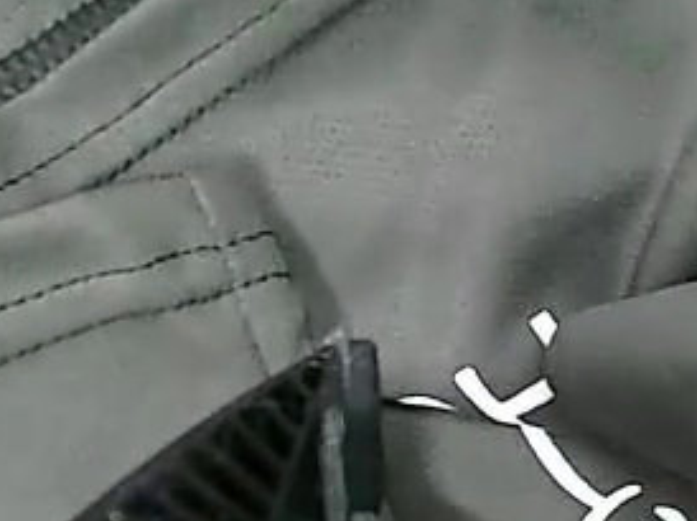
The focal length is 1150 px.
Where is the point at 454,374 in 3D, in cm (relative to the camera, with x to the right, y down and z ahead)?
(1.5, 1.6, 16.5)

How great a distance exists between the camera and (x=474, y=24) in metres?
0.151

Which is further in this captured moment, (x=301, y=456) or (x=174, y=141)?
(x=174, y=141)

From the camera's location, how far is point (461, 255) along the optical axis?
15.9 centimetres

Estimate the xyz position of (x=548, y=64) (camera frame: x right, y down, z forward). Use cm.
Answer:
(2.7, -2.6, 15.1)

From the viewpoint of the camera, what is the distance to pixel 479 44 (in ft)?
0.499

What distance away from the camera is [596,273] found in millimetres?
157

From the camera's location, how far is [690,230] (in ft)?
0.494

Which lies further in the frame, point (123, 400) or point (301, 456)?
point (123, 400)

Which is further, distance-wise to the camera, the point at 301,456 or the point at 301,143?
the point at 301,143

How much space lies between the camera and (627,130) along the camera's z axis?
15.1cm

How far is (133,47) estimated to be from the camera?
156mm

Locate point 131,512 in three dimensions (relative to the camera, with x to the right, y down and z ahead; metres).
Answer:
(-0.018, 0.021, 0.101)

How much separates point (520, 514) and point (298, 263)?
0.050 m

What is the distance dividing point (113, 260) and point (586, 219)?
6.5 centimetres

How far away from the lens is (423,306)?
0.162 m

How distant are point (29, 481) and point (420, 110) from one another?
0.076m

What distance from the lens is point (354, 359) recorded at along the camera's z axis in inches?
4.99

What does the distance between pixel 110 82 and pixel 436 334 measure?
2.22 inches

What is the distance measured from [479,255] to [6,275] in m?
0.065

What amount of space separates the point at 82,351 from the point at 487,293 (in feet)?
0.186
